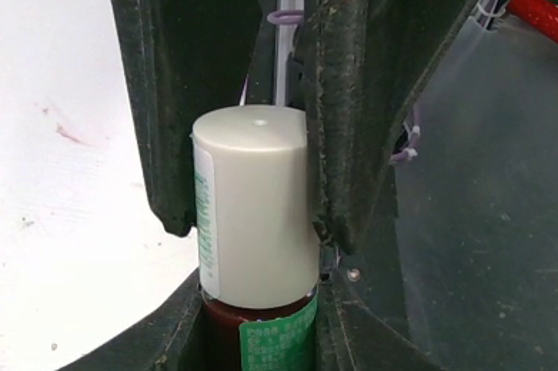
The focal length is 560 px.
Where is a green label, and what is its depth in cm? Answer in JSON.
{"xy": [277, 347], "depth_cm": 10.8}
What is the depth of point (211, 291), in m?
0.108
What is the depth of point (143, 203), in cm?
48.4
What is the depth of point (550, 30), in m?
0.799
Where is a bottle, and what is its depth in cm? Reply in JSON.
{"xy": [254, 229], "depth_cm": 9.9}
